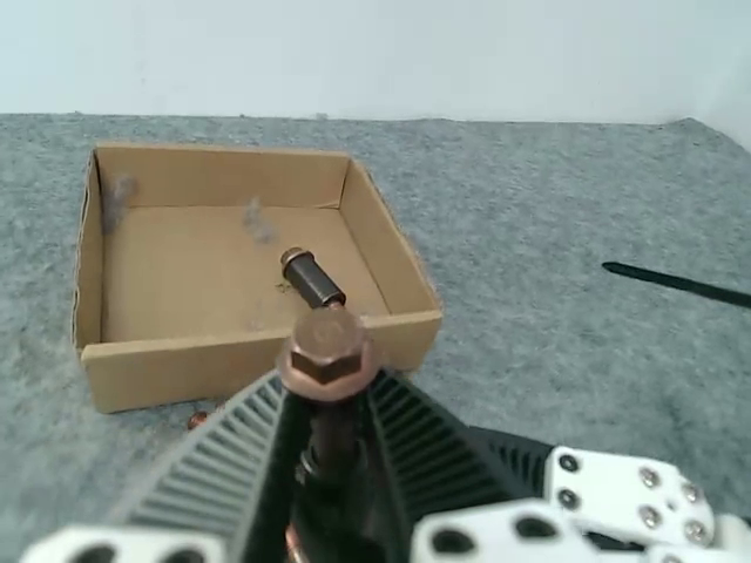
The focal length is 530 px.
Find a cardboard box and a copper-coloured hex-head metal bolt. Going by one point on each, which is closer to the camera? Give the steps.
Cardboard box: at (215, 323), depth ≈ 26.9 cm
Copper-coloured hex-head metal bolt: at (326, 364), depth ≈ 10.5 cm
Compare the depths: 10.5 < 26.9
Closer: copper-coloured hex-head metal bolt
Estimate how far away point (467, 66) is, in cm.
49.6
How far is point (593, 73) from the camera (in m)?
0.564
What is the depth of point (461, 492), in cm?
8.1
